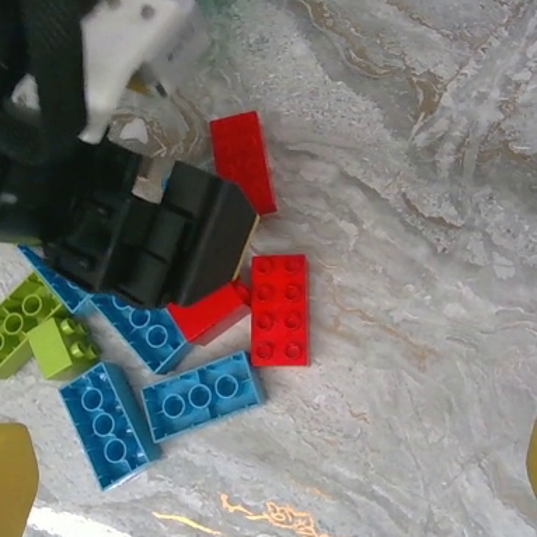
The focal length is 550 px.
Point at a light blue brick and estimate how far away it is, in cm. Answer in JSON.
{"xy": [150, 331], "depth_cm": 31.8}
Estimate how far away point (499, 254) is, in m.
0.319
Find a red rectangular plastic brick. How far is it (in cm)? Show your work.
Position in the image: (278, 275)
Opposite edges: (280, 255), (280, 365)
Size in pixels = 365 - 255 = 110 px
Physical size: about 6.2 cm
Depth = focal length * physical size / size in pixels = 550 * 6.2 / 110 = 31.0 cm
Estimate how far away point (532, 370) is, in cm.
29.9
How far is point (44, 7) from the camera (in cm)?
13.0
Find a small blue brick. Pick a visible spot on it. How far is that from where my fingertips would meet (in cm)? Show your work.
Where the fingertips would meet: at (281, 444), depth: about 9.3 cm
Small blue brick: at (219, 390), depth: about 30.5 cm
Forward = object depth - fingertip depth = 30.5 - 9.3 = 21.2 cm
Right of the fingertips: about -3.2 cm
Down from the fingertips: about 5.0 cm
Total distance = sqrt(forward^2 + right^2 + down^2) = sqrt(21.2^2 + (-3.2)^2 + 5.0^2) = 22.0 cm
